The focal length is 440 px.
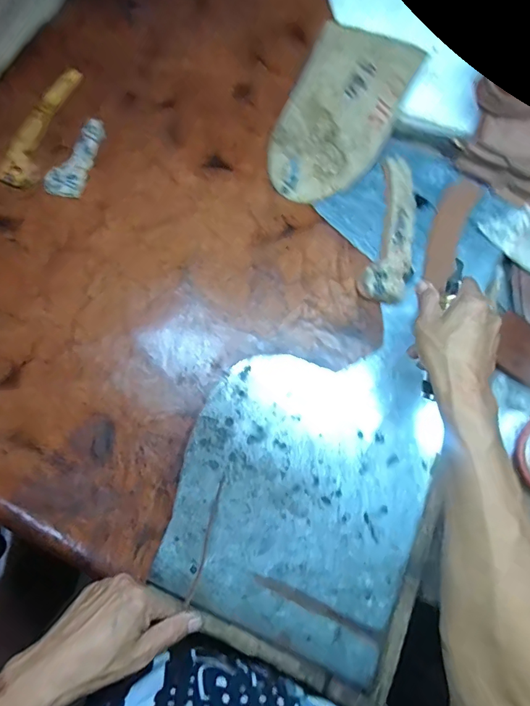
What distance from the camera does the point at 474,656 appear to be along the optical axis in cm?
29.5

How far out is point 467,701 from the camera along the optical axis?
288mm

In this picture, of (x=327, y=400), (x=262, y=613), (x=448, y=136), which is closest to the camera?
(x=262, y=613)

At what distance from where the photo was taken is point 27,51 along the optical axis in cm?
66.3

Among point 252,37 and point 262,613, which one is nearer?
point 262,613

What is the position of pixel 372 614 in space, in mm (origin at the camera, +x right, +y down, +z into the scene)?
(108, 264, 439)

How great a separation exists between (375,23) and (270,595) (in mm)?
763

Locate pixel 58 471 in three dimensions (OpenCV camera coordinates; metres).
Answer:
(-0.231, 0.132, 0.488)

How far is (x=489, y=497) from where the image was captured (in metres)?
0.327

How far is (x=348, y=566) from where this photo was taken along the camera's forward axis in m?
0.456

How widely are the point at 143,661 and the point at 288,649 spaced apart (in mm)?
153

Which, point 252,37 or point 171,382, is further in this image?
point 252,37

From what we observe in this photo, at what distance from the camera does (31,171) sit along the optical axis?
2.015 feet

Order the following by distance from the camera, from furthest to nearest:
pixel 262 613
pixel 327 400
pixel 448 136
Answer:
pixel 448 136 → pixel 327 400 → pixel 262 613

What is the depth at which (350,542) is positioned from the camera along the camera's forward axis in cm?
46.4

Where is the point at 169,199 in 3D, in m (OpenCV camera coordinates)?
(-0.127, -0.205, 0.581)

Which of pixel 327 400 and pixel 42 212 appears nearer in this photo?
pixel 327 400

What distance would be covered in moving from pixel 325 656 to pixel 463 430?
0.893 feet

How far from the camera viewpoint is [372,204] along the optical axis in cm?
57.7

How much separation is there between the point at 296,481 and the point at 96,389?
26.3 cm

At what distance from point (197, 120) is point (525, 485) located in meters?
0.631

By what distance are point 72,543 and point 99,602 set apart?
0.120 m

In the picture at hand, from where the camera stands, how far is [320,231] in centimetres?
57.7
